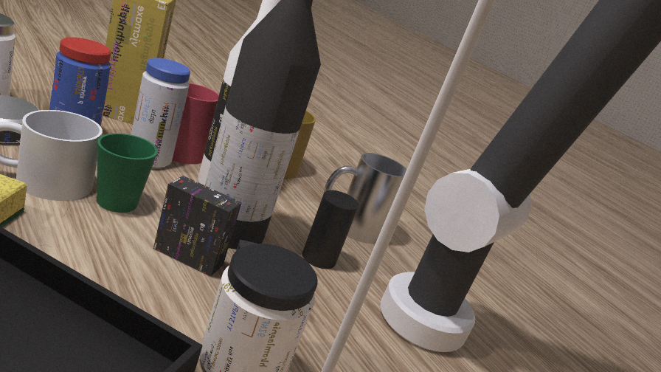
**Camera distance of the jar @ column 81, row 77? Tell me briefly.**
It's 70.8 cm away.

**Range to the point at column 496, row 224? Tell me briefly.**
Its depth is about 53.2 cm.

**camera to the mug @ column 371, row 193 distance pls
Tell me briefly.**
Roughly 74.7 cm from the viewpoint.

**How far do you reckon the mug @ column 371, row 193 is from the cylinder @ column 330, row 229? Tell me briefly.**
approx 11.2 cm

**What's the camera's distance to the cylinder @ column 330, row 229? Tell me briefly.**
About 66.0 cm.

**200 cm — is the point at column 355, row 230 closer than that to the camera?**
yes

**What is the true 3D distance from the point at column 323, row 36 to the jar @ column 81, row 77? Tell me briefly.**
roughly 158.4 cm

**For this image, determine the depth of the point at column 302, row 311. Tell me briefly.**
That's 44.8 cm.

